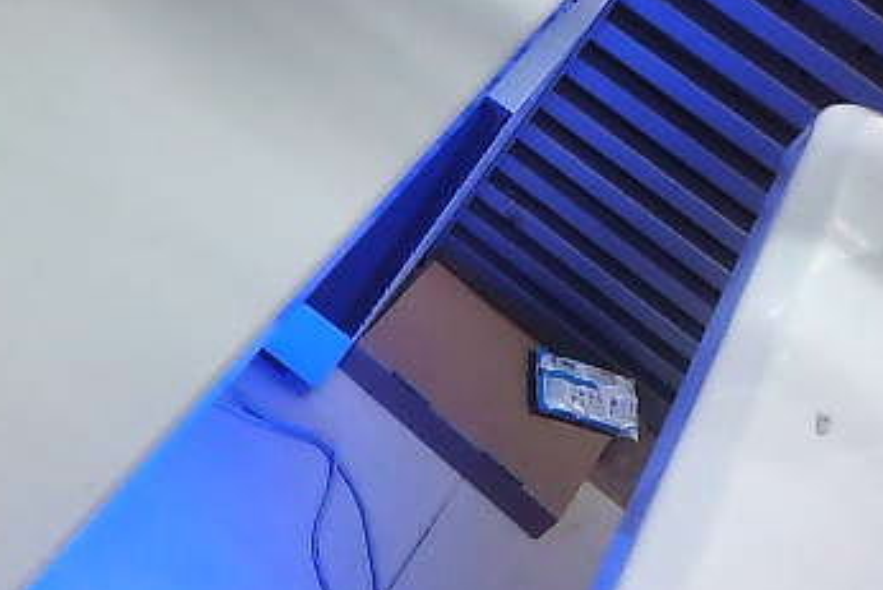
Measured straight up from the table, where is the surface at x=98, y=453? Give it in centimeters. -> 0.0 cm
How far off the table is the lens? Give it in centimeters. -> 25.2 cm
